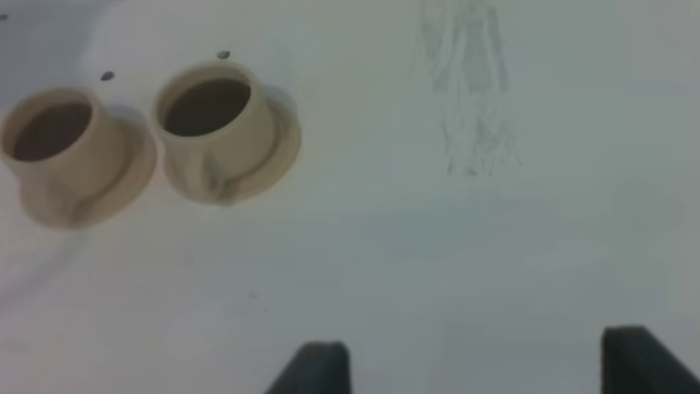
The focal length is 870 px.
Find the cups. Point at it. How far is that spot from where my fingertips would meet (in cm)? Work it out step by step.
Where the fingertips would meet: pixel (454, 372), depth ≈ 12.0 cm
Cups: pixel (210, 128), depth ≈ 46.7 cm
Ahead = object depth - fingertip depth = 46.7 - 12.0 = 34.7 cm
Right of the fingertips ≈ -12.2 cm
Down from the fingertips ≈ -4.3 cm
Straight-line distance = √(ahead² + right² + down²) = √(34.7² + (-12.2)² + (-4.3)²) = 37.0 cm
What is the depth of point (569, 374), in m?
0.372
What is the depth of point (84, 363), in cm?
40.8
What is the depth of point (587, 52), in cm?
49.1
